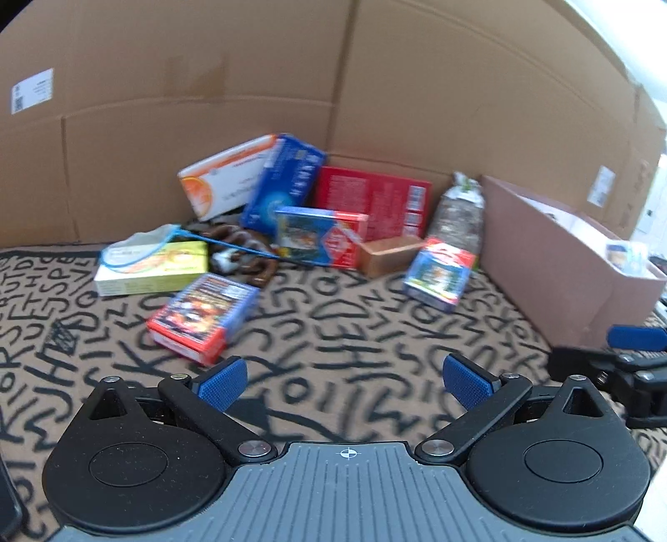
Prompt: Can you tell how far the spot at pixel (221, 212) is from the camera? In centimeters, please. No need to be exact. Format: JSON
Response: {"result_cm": 33}

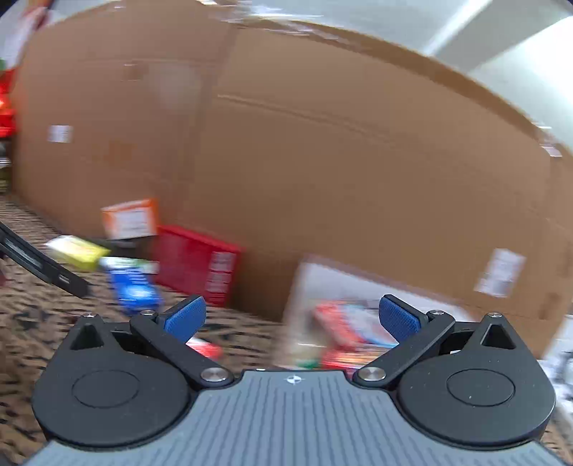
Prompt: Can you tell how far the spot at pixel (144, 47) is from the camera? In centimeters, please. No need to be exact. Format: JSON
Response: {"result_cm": 37}

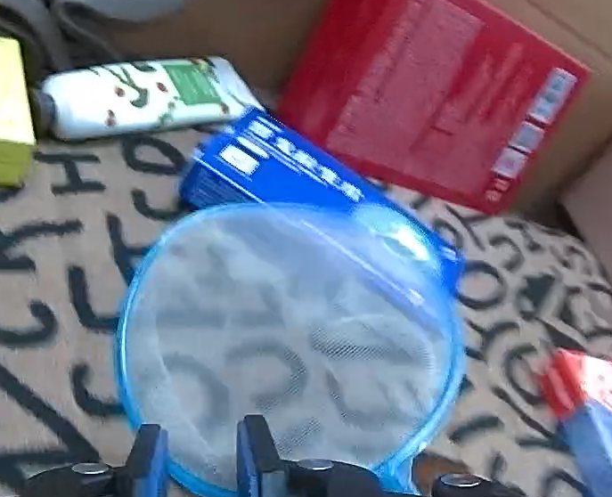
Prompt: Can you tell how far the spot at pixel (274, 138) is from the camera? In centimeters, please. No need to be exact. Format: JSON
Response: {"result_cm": 26}

